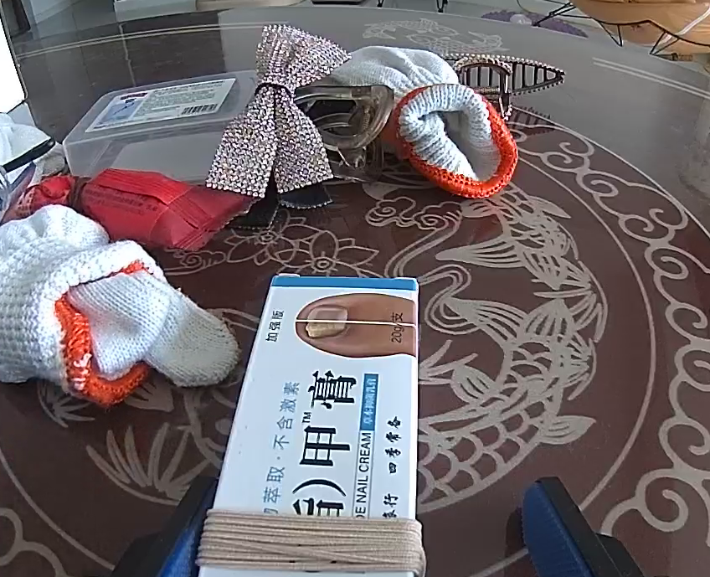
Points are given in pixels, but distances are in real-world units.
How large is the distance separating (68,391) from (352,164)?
0.13 metres

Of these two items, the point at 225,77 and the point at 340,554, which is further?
the point at 225,77

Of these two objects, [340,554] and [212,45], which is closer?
[340,554]

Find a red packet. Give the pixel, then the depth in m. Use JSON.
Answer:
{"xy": [144, 206], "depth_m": 0.167}

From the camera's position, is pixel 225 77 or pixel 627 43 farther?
pixel 627 43

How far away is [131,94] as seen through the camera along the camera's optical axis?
23.4cm

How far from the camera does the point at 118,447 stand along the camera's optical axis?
0.13 metres

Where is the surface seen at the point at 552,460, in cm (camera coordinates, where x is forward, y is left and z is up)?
(12.6, -5.3, -4.5)

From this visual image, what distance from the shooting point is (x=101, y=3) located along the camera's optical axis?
3.32m

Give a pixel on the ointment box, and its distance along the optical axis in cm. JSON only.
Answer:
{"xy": [316, 507], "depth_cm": 9.4}

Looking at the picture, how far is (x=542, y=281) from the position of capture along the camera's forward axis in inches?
6.82

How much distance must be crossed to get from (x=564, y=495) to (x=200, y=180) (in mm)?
163

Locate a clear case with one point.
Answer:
[162,110]

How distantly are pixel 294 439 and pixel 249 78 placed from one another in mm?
185

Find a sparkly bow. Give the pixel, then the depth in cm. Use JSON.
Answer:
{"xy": [280, 115], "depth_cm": 17.6}

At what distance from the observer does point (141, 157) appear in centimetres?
20.0

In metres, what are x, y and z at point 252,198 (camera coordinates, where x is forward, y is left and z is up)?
(0.178, 0.036, 0.032)

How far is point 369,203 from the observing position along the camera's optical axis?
0.21 metres

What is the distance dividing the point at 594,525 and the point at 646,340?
0.07m

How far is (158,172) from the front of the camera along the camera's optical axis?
181 millimetres

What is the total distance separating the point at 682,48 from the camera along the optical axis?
1.29 meters
